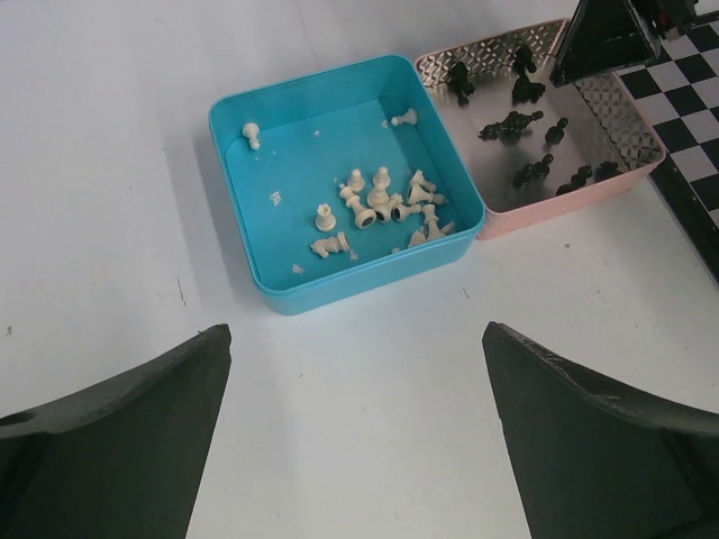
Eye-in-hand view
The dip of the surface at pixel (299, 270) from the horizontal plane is 1°.
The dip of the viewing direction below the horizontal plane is 70°.
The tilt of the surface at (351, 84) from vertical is 1°.
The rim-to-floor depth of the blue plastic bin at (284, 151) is 0.052m.
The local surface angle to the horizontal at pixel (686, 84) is 1°.
